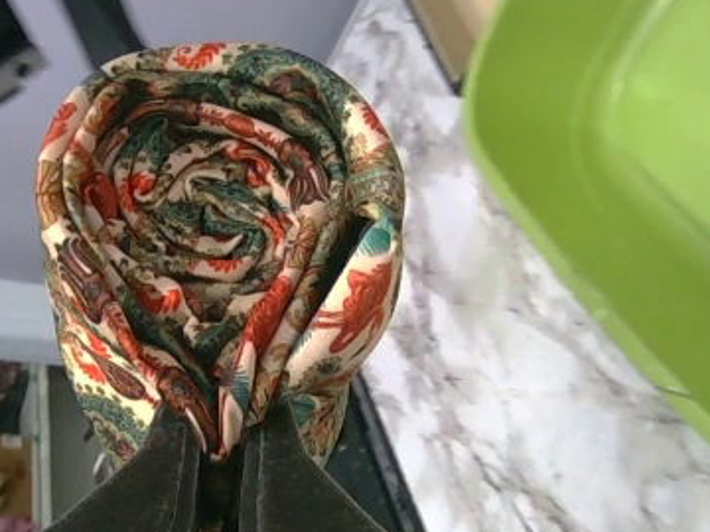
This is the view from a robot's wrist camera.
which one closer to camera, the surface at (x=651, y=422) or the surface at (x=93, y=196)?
The surface at (x=93, y=196).
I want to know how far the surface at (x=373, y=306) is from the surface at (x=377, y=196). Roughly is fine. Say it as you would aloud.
Two centimetres.
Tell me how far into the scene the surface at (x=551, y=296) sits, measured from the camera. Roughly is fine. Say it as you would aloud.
Forty-six centimetres.
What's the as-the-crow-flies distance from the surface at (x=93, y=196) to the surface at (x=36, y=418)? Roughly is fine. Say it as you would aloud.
Two hundred fifty-eight centimetres.
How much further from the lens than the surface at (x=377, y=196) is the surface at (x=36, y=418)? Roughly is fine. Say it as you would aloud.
Two hundred thirty-three centimetres.
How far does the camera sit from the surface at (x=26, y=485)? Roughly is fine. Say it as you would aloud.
Two hundred twenty-six centimetres.
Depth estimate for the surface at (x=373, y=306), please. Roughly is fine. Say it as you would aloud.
Twelve centimetres.
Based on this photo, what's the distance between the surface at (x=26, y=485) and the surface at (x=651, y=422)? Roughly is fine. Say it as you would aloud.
Two hundred twenty-eight centimetres.
